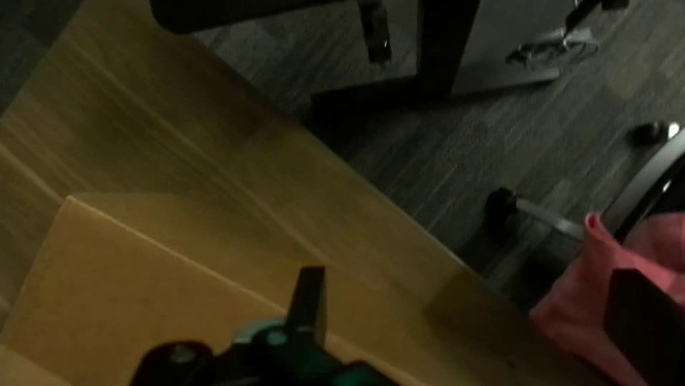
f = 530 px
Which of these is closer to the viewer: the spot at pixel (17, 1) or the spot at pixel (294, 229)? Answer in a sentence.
Of the spot at pixel (17, 1) and the spot at pixel (294, 229), the shallower in depth is the spot at pixel (294, 229).
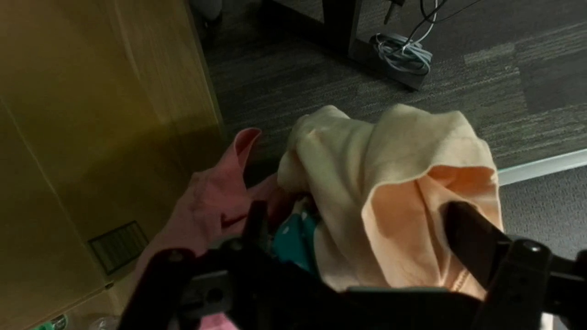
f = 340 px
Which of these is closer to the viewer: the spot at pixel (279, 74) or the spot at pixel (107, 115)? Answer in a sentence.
Of the spot at pixel (279, 74) and the spot at pixel (107, 115), the shallower in depth is the spot at pixel (107, 115).
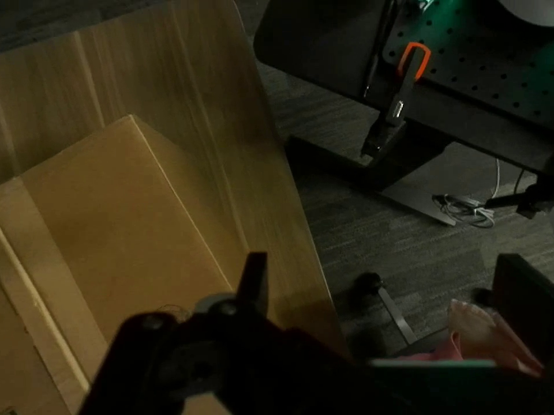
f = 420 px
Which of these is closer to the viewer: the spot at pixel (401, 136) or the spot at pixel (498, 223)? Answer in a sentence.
Of the spot at pixel (401, 136) and the spot at pixel (498, 223), the shallower in depth is the spot at pixel (401, 136).
